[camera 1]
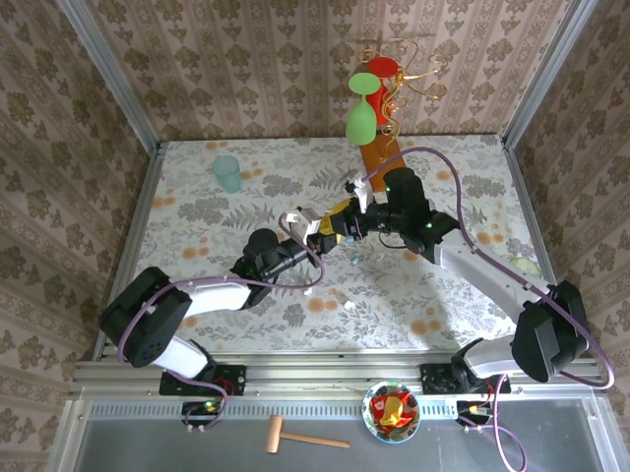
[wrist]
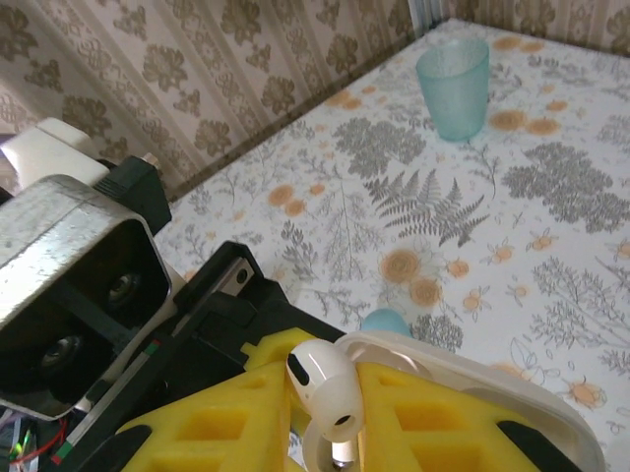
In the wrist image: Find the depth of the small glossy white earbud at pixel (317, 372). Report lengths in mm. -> Somewhere near 79 millimetres.
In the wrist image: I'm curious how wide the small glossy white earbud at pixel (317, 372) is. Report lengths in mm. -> Approximately 12 millimetres.
